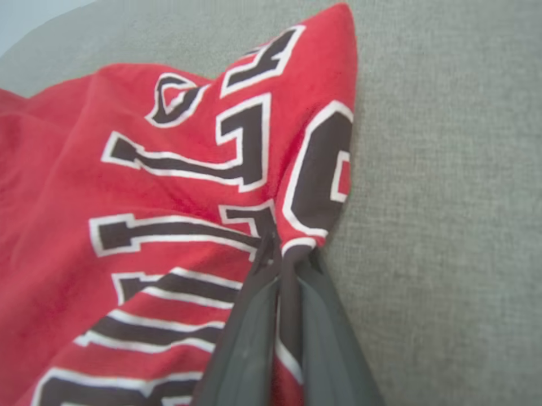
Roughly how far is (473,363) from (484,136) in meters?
0.07

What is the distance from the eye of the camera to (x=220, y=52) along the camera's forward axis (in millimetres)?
174

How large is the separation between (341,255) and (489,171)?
0.06 meters

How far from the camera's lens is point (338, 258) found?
0.294 feet

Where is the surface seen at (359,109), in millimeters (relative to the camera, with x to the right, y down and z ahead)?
(37, -39, 114)

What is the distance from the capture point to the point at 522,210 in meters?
0.07

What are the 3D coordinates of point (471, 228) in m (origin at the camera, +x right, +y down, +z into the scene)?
(0.061, 0.008, 0.079)

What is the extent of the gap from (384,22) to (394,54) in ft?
0.09

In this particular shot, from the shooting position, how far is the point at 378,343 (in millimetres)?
75

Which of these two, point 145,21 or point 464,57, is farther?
point 145,21

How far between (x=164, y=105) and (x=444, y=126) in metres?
0.11

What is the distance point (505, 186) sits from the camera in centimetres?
8.0

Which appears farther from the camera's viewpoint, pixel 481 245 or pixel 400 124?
pixel 400 124

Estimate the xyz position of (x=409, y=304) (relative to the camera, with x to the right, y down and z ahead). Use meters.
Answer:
(0.041, 0.030, 0.076)

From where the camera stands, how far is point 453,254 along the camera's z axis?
0.08 metres

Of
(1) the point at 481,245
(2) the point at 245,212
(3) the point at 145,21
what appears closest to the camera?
(1) the point at 481,245

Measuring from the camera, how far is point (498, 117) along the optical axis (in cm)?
9.1

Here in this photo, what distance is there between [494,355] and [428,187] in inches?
2.07

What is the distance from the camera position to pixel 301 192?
9.0 cm

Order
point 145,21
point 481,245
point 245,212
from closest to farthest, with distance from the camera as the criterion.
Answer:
1. point 481,245
2. point 245,212
3. point 145,21

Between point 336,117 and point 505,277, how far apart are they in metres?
0.07

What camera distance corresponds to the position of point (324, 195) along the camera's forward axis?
0.299 feet

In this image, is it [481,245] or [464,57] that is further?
[464,57]
